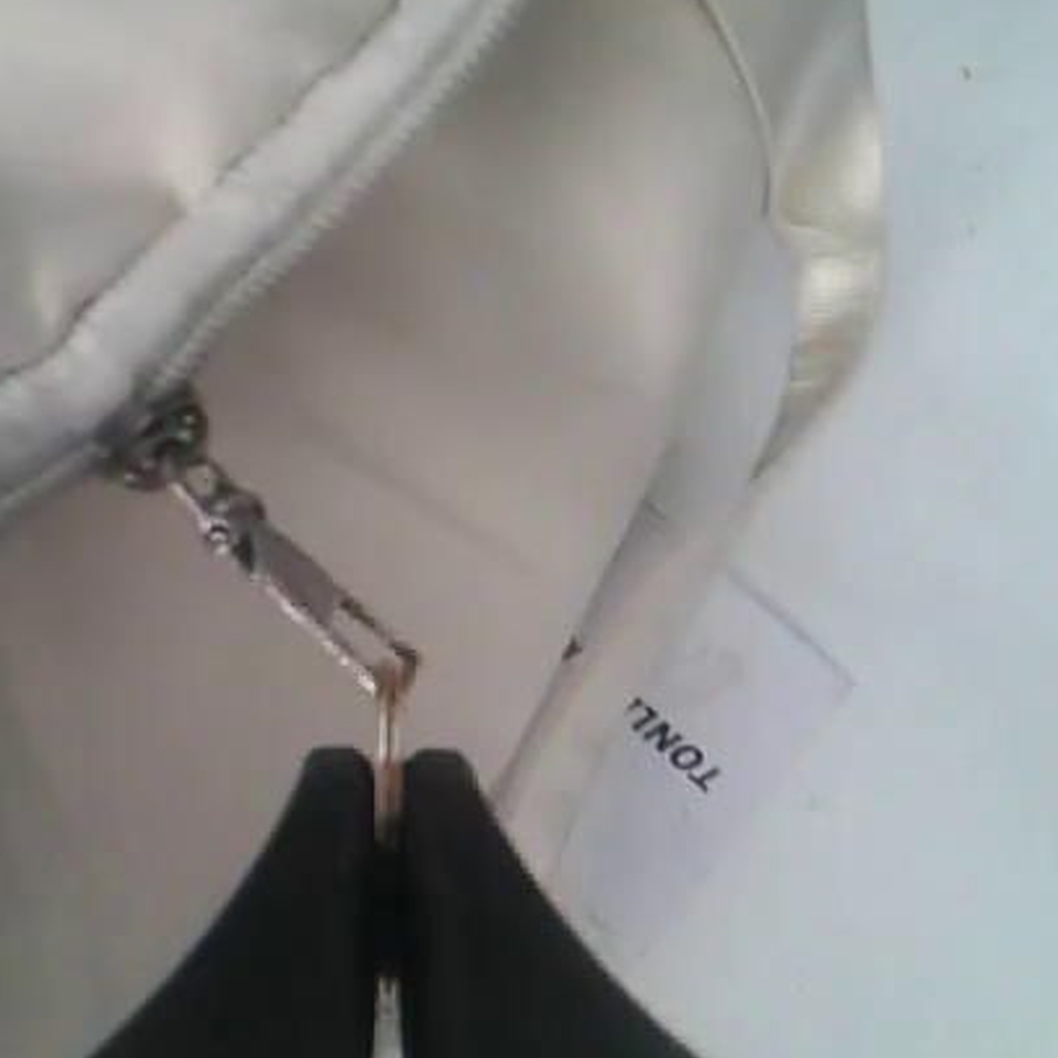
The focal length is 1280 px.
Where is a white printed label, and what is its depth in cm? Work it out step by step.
Location: (700, 744)
Edges: (579, 909), (789, 624)
Size in pixels = √((789 - 579)² + (909 - 624)²) = 354 px
True size ≈ 6.7 cm
Distance from the camera = focal length · true size / size in pixels = 1280 · 6.7 / 354 = 24.2 cm
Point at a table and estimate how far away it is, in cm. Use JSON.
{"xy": [1048, 456], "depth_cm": 26.3}
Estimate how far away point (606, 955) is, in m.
0.223
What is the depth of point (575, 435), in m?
0.250
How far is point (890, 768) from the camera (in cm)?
23.9
